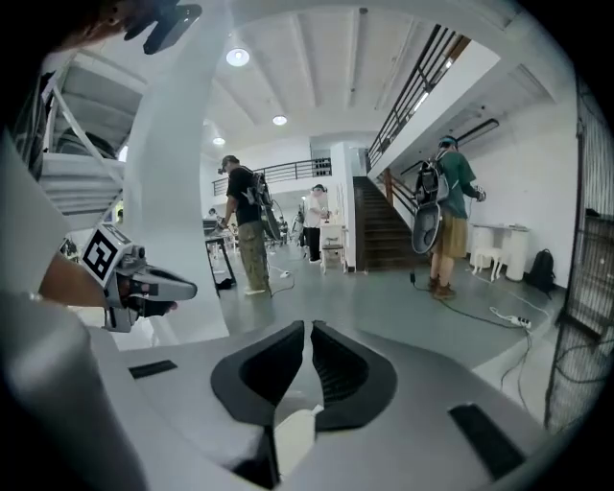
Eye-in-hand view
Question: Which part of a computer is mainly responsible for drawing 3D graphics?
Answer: The graphics processor, or GPU.

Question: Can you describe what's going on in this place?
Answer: This is a bright, white-walled indoor space with a grey floor, a dark staircase and an upper level with railings. A few people are standing around, some wearing backpacks and seemingly busy with their hands. In the foreground are the black jaws of a gripper, and cables run across the floor.

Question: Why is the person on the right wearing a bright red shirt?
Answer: The shirt is actually green, not red.

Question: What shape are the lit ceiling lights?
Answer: They are round.

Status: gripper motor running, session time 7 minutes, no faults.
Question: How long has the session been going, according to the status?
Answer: 7 minutes

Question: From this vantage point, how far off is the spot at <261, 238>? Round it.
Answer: 1.7 metres

